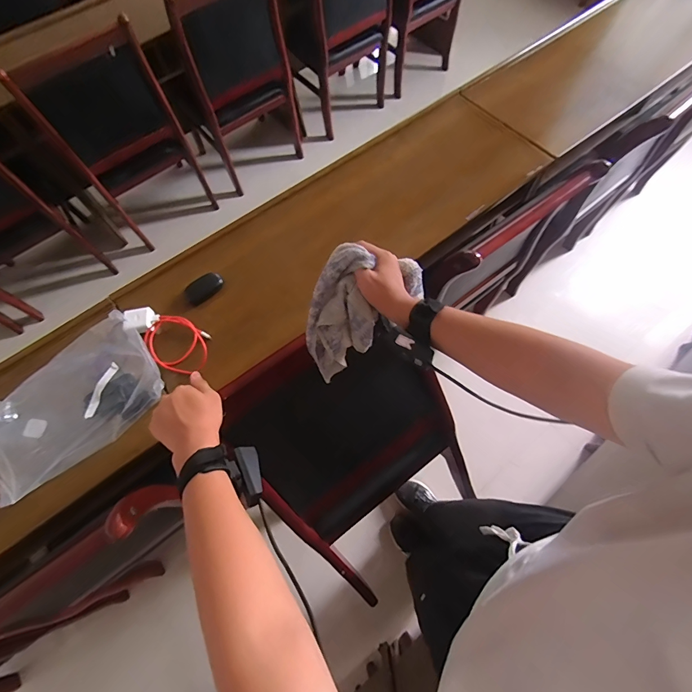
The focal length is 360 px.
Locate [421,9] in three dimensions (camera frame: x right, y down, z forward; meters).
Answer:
(0.449, -1.992, 2.161)

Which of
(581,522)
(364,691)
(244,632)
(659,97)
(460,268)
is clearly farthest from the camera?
(659,97)

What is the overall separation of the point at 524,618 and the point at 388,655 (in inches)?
40.11

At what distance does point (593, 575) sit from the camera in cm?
30.9

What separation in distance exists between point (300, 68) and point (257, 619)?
7.328 ft

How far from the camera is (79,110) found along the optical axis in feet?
4.74

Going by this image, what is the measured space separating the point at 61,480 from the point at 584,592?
915mm

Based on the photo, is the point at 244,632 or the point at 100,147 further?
the point at 100,147

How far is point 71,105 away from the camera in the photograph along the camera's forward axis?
1.42m

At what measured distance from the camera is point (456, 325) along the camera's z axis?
447 mm

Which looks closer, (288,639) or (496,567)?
(288,639)

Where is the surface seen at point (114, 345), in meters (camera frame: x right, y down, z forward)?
(-0.503, -0.001, 0.793)

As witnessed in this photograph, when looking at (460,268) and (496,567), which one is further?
(460,268)

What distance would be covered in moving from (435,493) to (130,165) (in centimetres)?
176.1

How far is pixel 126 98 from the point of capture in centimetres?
145.6

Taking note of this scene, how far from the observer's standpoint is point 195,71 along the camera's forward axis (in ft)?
4.61

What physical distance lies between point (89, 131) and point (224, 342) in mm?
1345

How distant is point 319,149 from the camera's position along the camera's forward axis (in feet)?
6.92

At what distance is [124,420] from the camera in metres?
0.74

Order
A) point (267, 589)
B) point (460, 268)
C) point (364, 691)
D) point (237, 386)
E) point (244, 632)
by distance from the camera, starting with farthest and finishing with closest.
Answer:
point (364, 691) → point (460, 268) → point (237, 386) → point (267, 589) → point (244, 632)

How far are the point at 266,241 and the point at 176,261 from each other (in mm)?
244

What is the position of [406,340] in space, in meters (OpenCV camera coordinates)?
(0.080, -0.007, 0.483)

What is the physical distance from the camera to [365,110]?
2121 mm
